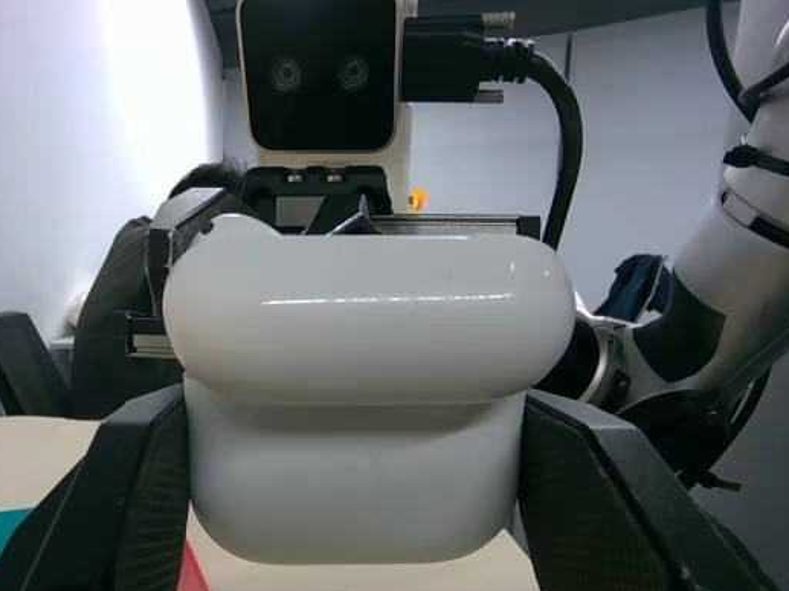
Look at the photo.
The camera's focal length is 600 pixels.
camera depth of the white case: 3.2 in.
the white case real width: 1.9 in.
